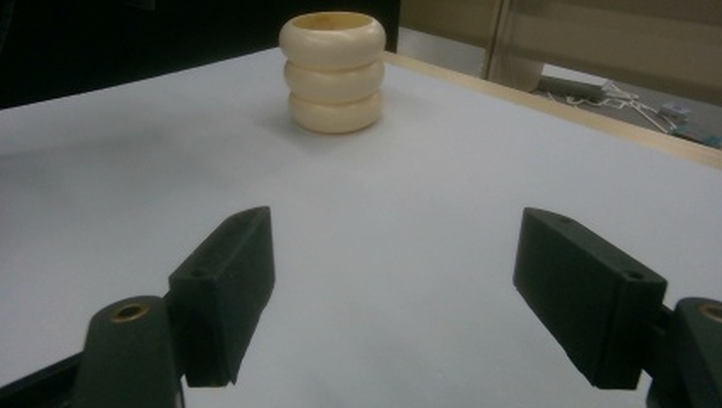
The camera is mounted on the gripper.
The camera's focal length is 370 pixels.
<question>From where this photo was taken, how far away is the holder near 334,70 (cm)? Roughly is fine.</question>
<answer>34</answer>
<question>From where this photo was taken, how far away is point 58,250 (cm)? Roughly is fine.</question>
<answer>25</answer>
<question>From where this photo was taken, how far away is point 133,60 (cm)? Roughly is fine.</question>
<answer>79</answer>
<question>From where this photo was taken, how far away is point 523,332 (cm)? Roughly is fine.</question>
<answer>21</answer>
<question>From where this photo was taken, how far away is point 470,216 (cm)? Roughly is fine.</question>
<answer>28</answer>
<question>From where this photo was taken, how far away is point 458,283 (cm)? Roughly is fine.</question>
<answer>23</answer>
